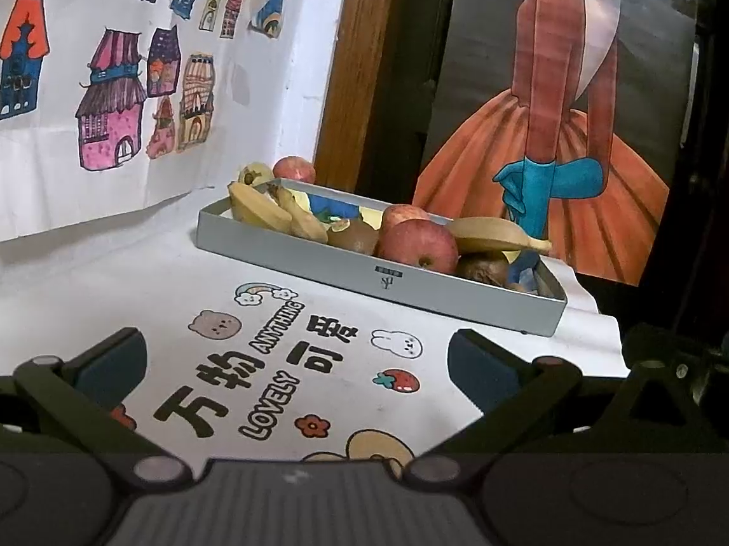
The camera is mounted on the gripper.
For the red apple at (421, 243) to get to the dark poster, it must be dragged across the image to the right.
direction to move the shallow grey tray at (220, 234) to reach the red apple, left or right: right
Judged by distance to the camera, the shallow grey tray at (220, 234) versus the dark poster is closer.
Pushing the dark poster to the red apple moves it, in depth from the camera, closer
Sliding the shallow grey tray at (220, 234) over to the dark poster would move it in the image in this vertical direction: up.
